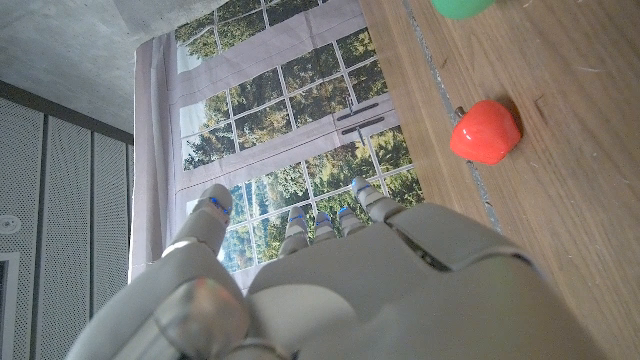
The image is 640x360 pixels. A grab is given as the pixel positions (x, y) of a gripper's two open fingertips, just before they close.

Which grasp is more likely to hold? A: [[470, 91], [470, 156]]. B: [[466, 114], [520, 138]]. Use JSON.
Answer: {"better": "B", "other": "slips"}

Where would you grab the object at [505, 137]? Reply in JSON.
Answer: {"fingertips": [[489, 169], [493, 96]]}

